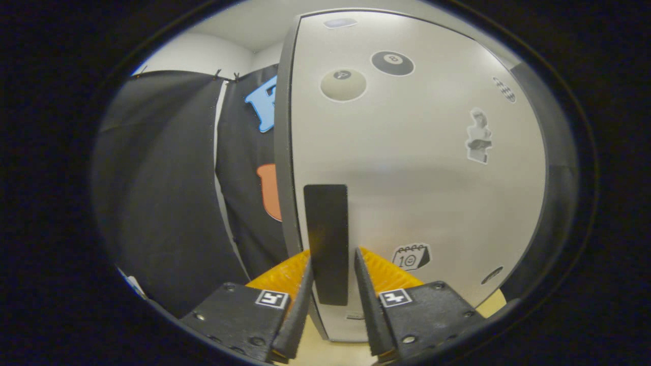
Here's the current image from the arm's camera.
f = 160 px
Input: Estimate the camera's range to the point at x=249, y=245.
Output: 80.7 cm
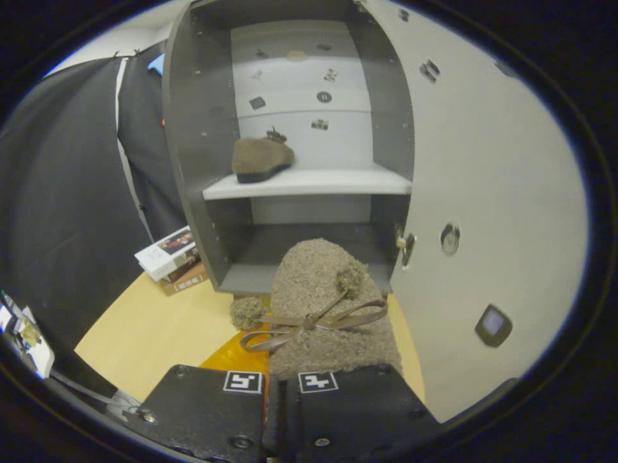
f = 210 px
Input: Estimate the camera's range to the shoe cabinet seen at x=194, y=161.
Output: 27.8 cm
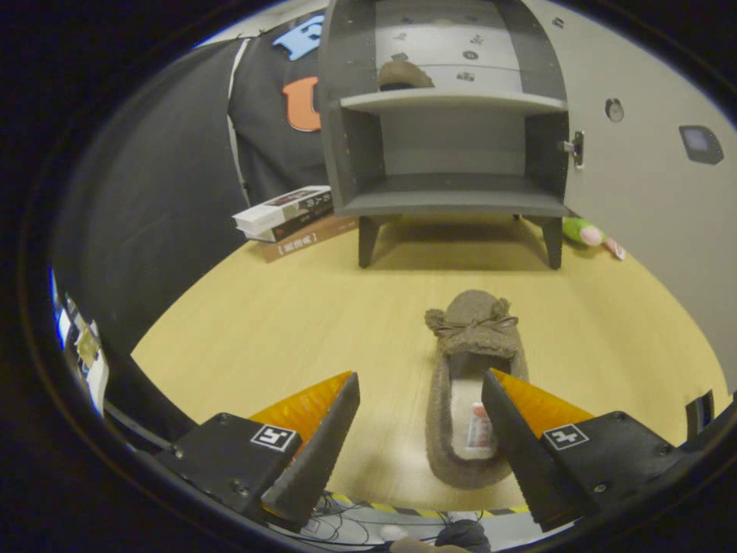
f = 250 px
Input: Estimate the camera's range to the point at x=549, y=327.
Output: 23.1 cm
